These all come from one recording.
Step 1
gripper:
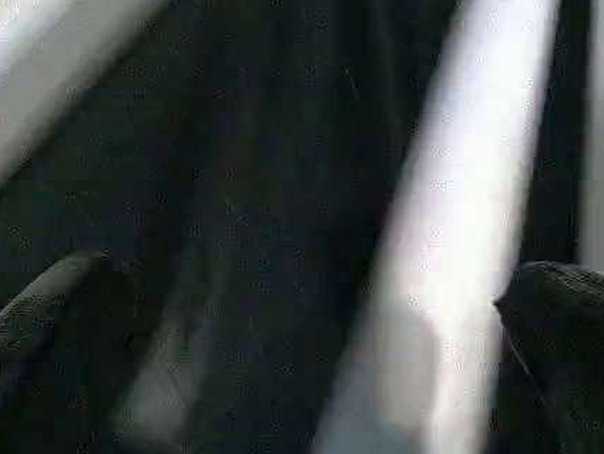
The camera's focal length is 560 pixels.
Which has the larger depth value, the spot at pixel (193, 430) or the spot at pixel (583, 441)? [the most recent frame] The spot at pixel (193, 430).
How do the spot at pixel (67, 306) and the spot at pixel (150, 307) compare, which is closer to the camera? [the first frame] The spot at pixel (67, 306).
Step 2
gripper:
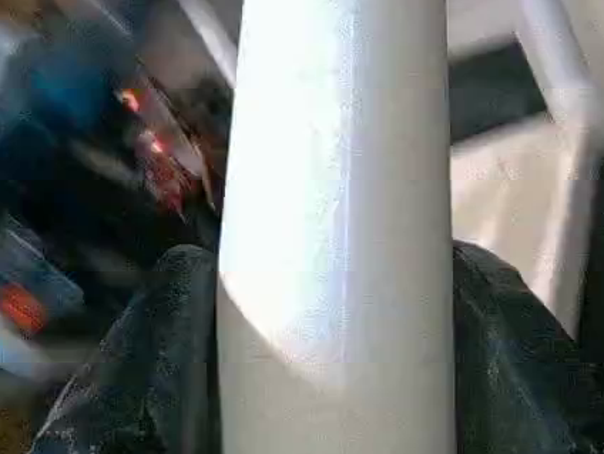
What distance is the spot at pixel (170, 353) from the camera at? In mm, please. 73mm.
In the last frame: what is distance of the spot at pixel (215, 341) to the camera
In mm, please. 86mm.
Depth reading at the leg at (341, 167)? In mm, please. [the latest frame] 84mm.
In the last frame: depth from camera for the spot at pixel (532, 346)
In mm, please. 75mm.
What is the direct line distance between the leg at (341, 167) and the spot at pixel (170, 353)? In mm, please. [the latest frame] 36mm.
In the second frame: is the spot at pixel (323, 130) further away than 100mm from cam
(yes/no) No.
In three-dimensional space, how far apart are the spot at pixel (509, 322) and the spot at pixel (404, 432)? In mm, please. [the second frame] 21mm.
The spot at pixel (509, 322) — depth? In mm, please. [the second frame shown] 79mm.
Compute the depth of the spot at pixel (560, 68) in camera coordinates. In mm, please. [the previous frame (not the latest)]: 199mm.
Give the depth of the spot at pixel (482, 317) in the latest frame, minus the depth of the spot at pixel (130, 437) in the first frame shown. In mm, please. -75mm.
